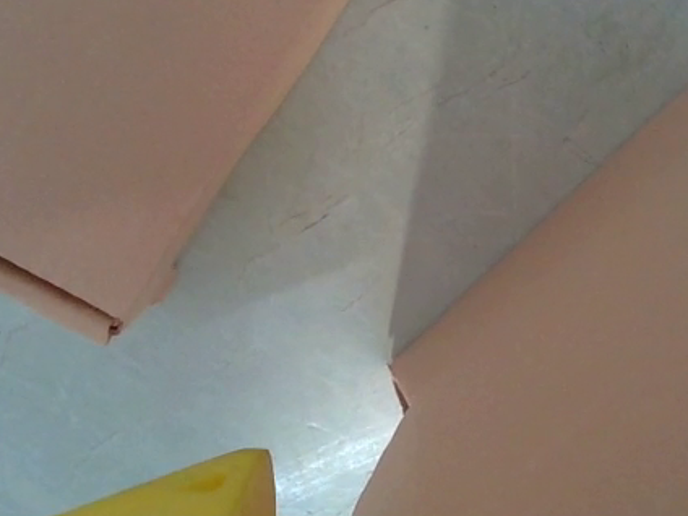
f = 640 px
Could you tell me how far apart the point at (404, 323) and the point at (20, 348) really are in inches? Number only.
4.4
which one is more distant the point at (20, 348) or the point at (13, 73)
point at (20, 348)
Estimate, in the real 3D scene, the distance from the point at (13, 73) to the point at (120, 163). I need it in inches. Number only.
1.1
